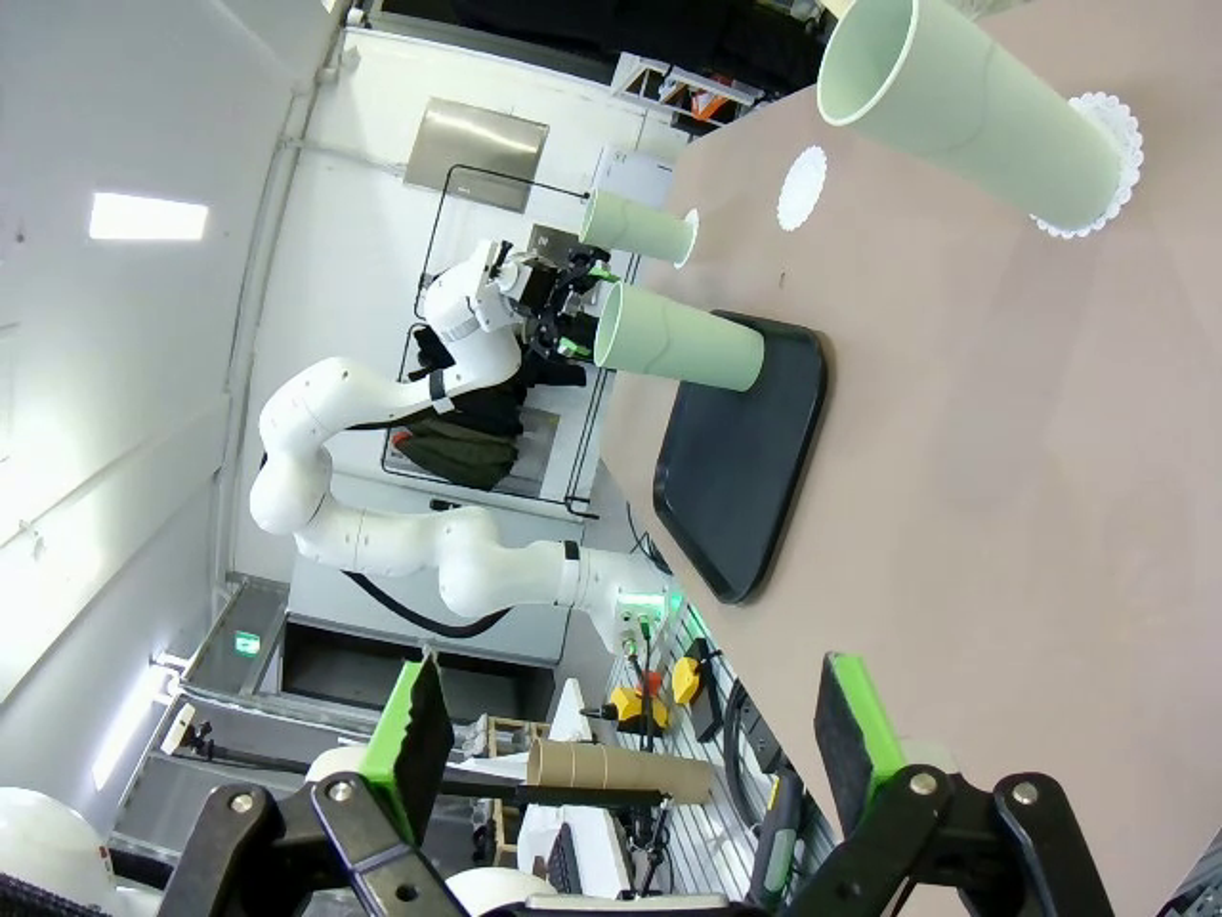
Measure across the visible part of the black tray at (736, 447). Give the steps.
True size ≈ 26.6 cm
Edges: (697, 571), (775, 321)
Size in pixels = √((775 - 697)² + (571 - 321)²) = 262 px
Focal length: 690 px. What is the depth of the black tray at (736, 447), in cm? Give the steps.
Depth = focal length · true size / size in pixels = 690 · 26.6 / 262 = 70.1 cm
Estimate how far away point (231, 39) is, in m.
2.544
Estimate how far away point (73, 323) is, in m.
2.074
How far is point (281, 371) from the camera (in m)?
4.178
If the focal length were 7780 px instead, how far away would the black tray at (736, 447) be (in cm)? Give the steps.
Depth = focal length · true size / size in pixels = 7780 · 26.6 / 262 = 789.9 cm
